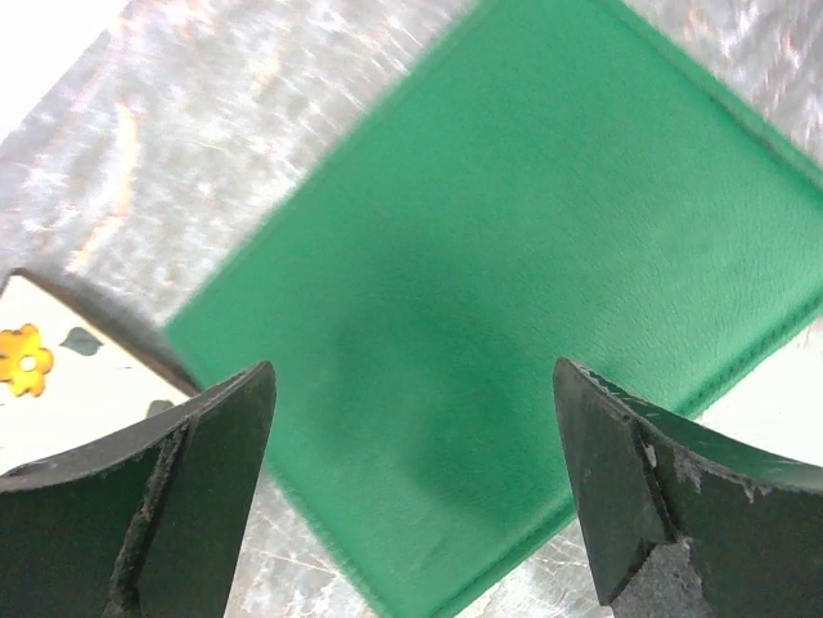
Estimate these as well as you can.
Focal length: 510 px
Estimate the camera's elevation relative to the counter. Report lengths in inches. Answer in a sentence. It's 11.0 inches up.
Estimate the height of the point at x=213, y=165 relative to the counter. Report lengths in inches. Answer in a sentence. Its height is 0.0 inches.
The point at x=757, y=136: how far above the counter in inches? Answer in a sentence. It's 3.5 inches up.
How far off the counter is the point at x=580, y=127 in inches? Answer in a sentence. Its height is 3.5 inches.
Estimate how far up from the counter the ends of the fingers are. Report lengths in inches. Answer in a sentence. I'd estimate 5.2 inches.
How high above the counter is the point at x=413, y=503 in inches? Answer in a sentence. It's 3.5 inches up.
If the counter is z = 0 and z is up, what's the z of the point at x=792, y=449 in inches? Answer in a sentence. It's 0.0 inches up.
